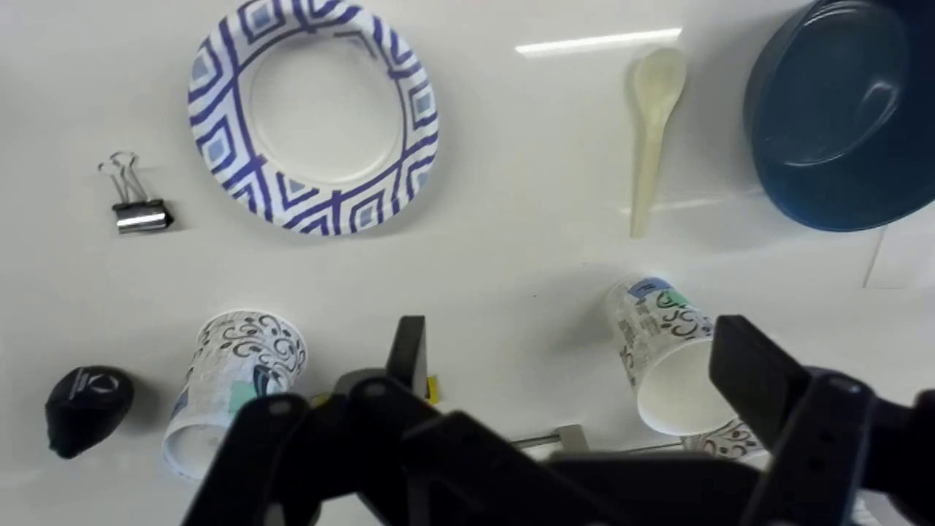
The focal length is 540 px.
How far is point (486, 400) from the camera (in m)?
0.506
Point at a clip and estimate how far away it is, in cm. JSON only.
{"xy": [143, 216], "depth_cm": 37.3}
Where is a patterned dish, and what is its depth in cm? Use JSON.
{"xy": [326, 109], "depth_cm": 35.8}
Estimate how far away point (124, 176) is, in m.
0.369
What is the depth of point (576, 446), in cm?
51.1
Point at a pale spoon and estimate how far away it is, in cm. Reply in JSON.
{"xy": [652, 131], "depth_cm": 38.7}
